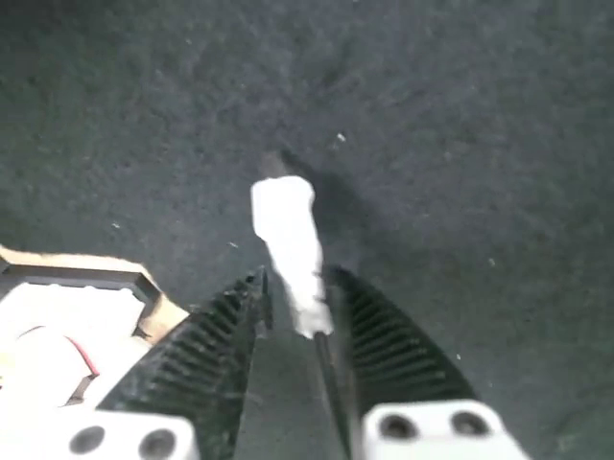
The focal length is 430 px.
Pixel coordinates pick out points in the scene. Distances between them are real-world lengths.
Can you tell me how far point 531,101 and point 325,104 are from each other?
55 mm

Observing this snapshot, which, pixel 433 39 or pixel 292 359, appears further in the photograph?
pixel 292 359

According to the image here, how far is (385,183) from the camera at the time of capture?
134mm

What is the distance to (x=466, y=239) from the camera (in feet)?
0.460

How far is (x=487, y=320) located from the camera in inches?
6.15

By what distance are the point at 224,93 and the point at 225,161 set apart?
0.021m

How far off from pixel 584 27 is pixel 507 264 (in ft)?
0.236

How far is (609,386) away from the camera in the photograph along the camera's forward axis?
6.58 inches

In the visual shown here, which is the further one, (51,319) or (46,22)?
(51,319)

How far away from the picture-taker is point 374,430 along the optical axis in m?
0.072

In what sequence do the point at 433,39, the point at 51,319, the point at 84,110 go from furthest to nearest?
the point at 51,319 > the point at 84,110 > the point at 433,39

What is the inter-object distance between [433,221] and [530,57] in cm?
5.3

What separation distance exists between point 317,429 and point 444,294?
9.5 centimetres

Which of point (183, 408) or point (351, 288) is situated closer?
point (183, 408)

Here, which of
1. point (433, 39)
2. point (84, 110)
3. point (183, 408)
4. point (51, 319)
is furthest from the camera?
point (51, 319)

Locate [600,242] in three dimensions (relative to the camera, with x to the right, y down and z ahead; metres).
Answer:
(0.092, 0.006, 0.136)

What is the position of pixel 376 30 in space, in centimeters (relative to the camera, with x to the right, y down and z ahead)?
(1.9, -5.0, 11.2)

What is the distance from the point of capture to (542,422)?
18.2cm

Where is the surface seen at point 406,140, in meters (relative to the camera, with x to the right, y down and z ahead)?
(0.030, -0.024, 0.126)

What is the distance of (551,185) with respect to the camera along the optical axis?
0.419ft

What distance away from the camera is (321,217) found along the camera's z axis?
0.142 metres

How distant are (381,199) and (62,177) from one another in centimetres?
10.6

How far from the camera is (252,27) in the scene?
0.379 feet
